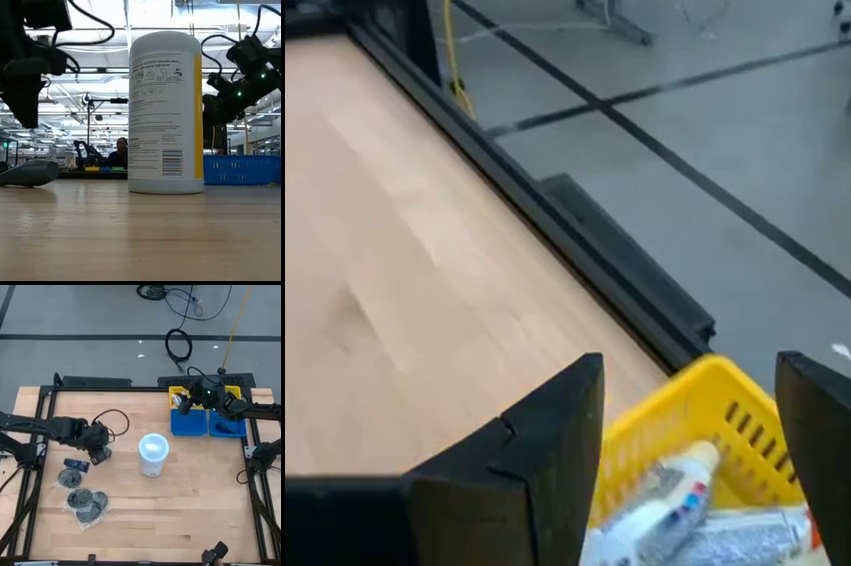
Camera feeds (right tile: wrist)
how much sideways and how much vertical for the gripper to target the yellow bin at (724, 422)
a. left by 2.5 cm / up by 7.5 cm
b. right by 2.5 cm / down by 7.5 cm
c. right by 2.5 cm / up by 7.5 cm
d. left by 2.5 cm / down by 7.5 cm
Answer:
b.
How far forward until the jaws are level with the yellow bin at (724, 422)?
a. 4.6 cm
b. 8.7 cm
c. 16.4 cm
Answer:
b.
